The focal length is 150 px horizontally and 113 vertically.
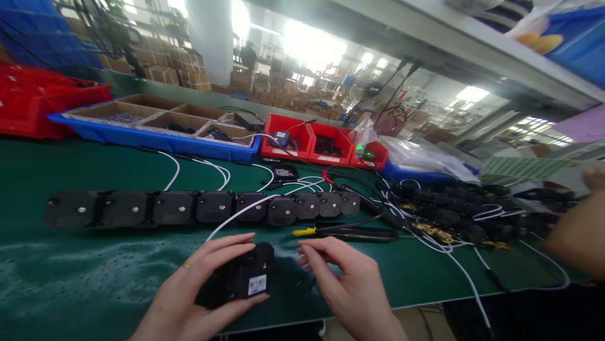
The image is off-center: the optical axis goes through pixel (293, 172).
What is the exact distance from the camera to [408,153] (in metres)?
0.539

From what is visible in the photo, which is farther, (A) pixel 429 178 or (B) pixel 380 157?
(A) pixel 429 178

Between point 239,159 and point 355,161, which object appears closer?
point 239,159

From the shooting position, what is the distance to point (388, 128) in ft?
3.235

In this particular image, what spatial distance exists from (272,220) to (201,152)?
31.9 centimetres

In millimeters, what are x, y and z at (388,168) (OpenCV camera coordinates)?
(371, -20, 587)

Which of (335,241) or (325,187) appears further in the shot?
(325,187)

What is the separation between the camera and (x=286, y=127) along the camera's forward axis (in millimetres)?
581

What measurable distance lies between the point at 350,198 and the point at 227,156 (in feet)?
1.147

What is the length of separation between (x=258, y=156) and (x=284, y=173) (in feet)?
0.352

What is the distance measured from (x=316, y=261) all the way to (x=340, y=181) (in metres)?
0.370

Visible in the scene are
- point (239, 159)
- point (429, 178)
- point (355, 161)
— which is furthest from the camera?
point (429, 178)

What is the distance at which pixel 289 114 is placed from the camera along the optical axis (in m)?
0.961

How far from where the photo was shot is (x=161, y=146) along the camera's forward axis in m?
0.377

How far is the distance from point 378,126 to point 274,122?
805mm

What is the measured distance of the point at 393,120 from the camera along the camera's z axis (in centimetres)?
98.1

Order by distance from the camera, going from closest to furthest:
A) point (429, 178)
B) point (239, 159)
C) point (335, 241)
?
point (335, 241) → point (239, 159) → point (429, 178)

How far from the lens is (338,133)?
612 mm

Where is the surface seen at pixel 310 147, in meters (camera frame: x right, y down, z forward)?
(0.059, -0.109, 0.492)

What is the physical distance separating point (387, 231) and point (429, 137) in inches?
44.42

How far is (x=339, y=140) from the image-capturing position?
595 millimetres

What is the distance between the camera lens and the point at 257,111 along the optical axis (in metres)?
1.231

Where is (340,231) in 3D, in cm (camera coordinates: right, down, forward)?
(9.9, 16.4, 31.4)
